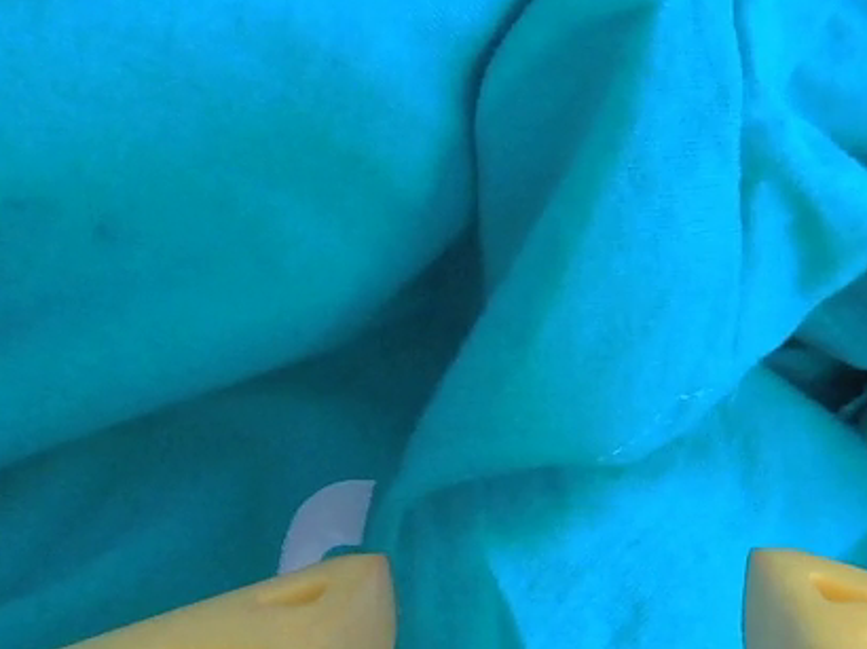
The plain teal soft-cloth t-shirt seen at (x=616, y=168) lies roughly 0.05 m from the fingertips.
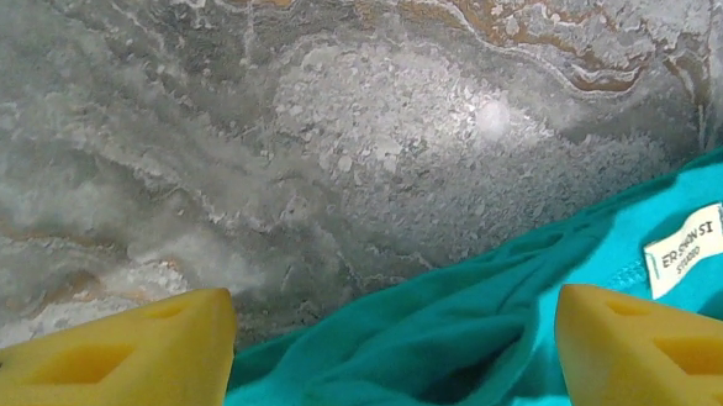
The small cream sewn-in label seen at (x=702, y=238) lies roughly 0.11 m from the fingertips.
